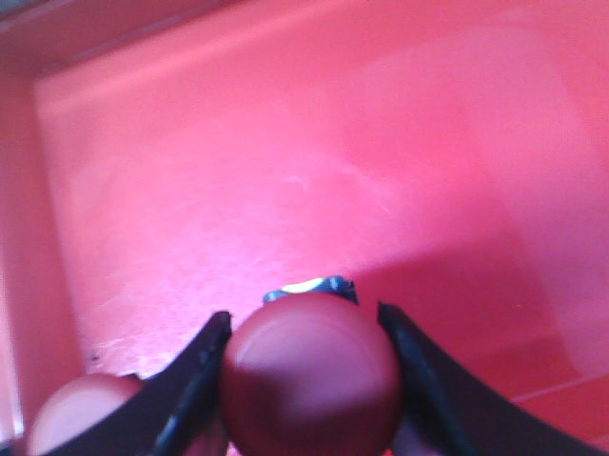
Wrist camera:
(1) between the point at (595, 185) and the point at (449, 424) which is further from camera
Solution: point at (595, 185)
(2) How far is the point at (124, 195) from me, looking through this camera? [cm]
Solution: 22.7
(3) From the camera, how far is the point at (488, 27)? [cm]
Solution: 21.3
